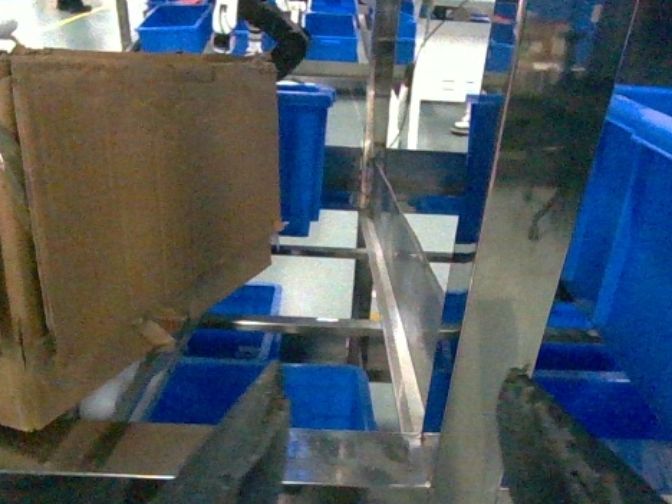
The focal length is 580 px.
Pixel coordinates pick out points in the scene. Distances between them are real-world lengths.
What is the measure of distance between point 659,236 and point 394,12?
2.164ft

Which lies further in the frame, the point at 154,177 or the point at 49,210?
the point at 154,177

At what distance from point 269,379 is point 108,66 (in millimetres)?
269

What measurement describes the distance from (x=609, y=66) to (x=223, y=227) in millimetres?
328

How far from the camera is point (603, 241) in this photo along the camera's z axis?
0.42 metres

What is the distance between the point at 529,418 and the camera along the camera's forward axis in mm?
84

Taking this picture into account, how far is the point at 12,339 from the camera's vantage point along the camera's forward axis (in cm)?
28.2

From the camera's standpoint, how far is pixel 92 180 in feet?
0.99

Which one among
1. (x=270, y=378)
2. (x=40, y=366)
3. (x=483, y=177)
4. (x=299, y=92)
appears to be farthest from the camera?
(x=299, y=92)

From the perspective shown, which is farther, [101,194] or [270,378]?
[101,194]

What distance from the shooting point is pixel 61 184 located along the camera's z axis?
279 millimetres

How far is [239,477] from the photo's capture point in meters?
0.07

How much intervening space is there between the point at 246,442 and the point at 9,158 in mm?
230

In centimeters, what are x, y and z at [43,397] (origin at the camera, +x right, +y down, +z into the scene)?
(-15.3, 7.6, 30.0)

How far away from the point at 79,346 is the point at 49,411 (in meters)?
0.04

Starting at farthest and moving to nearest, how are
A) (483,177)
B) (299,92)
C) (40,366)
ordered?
(299,92) → (40,366) → (483,177)

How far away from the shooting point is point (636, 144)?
14.77 inches

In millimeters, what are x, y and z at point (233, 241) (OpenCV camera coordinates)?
(-85, -8, 479)

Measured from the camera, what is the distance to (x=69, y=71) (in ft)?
0.91

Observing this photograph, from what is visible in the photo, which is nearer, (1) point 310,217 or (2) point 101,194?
(2) point 101,194

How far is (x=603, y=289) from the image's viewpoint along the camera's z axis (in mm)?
409

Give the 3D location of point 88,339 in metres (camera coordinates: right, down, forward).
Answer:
(-0.138, 0.049, 0.320)

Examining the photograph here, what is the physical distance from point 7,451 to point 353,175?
0.72 metres
